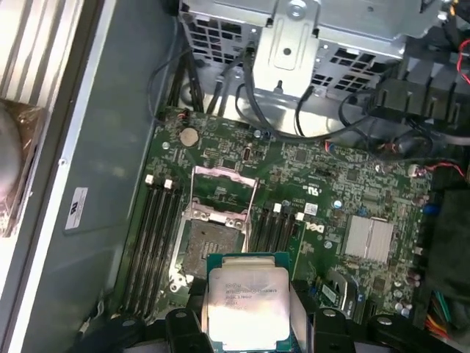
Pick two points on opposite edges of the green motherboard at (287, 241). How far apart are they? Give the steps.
Physical size ~ 30.0 cm
Edges: (134, 207), (408, 269)
Apparent size = sqrt((408 - 134)**2 + (269 - 207)**2) = 281 px
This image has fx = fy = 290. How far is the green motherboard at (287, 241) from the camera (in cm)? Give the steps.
Depth = focal length * physical size / apparent size = 290 * 30.0 / 281 = 31.0 cm
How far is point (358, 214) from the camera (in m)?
0.31
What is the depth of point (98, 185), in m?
0.23
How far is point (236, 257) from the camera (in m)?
0.16
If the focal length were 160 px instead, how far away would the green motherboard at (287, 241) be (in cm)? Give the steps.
Depth = focal length * physical size / apparent size = 160 * 30.0 / 281 = 17.1 cm
